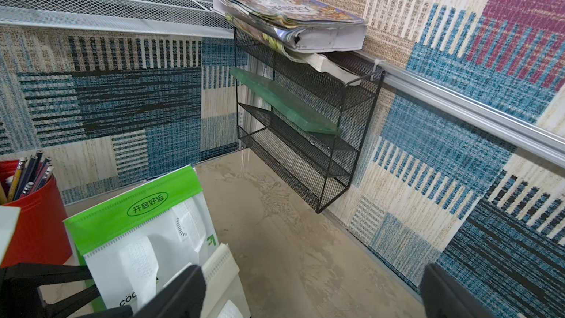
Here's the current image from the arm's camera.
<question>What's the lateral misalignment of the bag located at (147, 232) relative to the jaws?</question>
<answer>17 centimeters left.</answer>
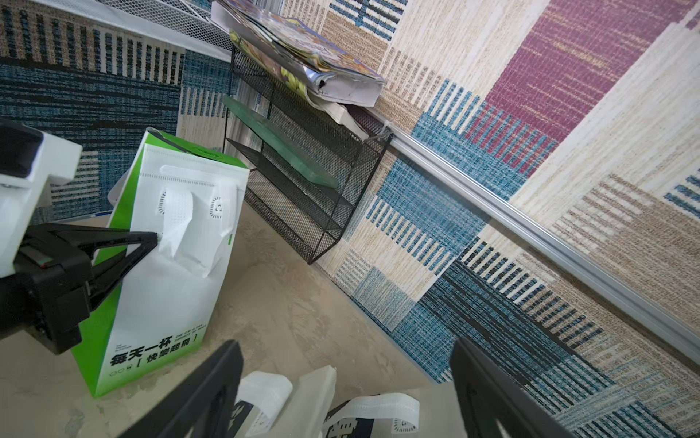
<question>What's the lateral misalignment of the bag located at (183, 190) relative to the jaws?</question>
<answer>18 centimeters left.</answer>
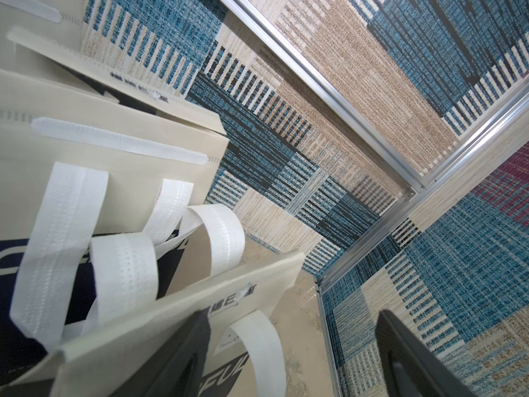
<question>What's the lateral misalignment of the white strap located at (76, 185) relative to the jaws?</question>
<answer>13 centimeters left.</answer>
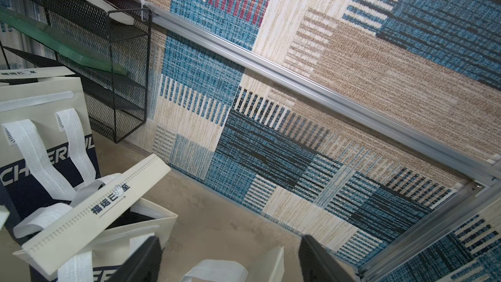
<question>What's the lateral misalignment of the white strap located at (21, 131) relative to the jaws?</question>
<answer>26 centimeters left.</answer>
